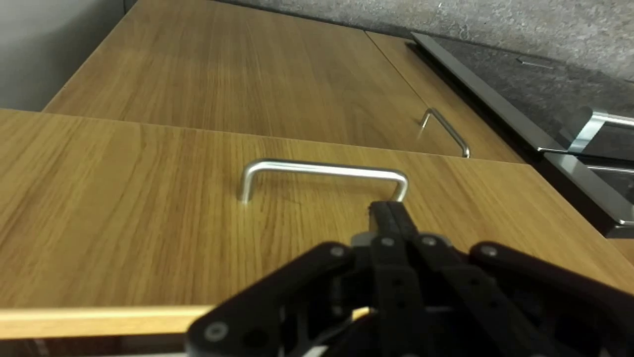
Query: How far into the scene is the surface at column 154, row 169, counting from the camera? Report lengths in m. Format: JSON
Result: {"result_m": 0.232}
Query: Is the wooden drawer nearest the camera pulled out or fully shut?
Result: Pulled out
Query: How much farther from the camera is the surface at column 553, row 74 than the surface at column 220, row 282? Report lengths in m. Format: JSON
Result: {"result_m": 0.578}
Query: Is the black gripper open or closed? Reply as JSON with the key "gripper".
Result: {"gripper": "closed"}
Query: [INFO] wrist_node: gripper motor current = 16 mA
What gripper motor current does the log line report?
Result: The log reports a gripper motor current of 16 mA.
Query: Depth of the surface at column 427, row 316 from the viewer? Report lengths in m. Format: JSON
Result: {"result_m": 0.086}
Query: depth from camera for the silver drawer handle seen at column 324, row 169
Report lengths in m. Format: JSON
Result: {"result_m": 0.219}
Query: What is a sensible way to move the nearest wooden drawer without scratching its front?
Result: Hold its metal handle and move it slowly
